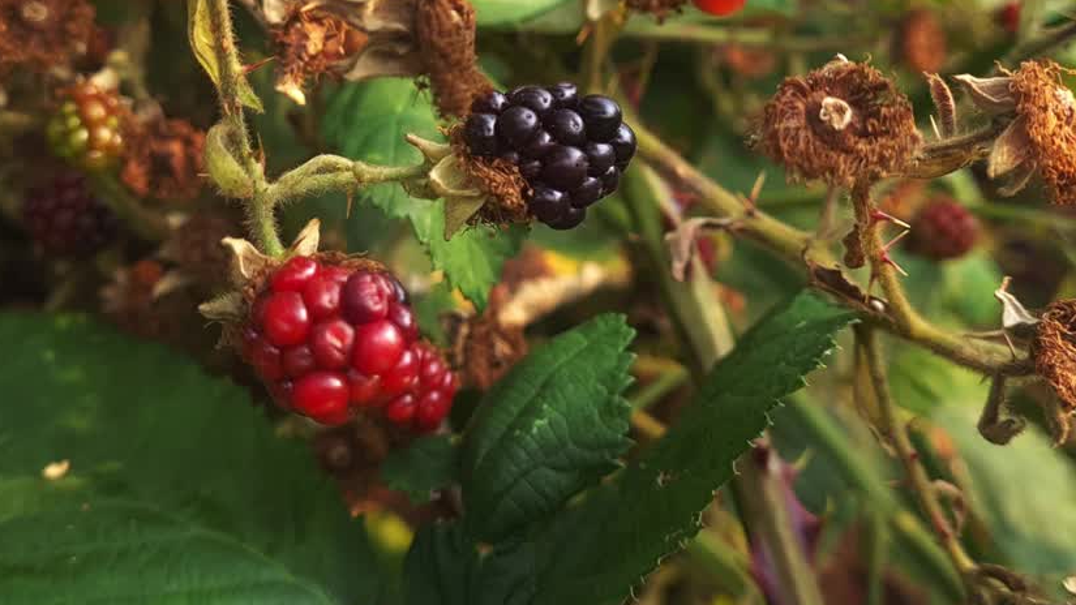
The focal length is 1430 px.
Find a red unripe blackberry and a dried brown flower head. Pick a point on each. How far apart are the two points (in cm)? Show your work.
Red unripe blackberry: at (344, 347), depth ≈ 12.5 cm
Dried brown flower head: at (837, 127), depth ≈ 12.7 cm
Offset in the image plane ≈ 4.7 cm
Depth offset = 12.7 - 12.5 = 0.2 cm
Total distance = sqrt(offset in the image plane^2 + depth offset^2) = sqrt(4.7^2 + 0.2^2) = 4.7 cm
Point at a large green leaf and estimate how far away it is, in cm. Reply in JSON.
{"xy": [111, 506], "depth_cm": 15.4}
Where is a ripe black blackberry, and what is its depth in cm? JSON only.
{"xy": [553, 146], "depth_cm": 12.3}
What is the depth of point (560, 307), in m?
0.198
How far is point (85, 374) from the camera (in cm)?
16.4
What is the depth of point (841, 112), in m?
0.127
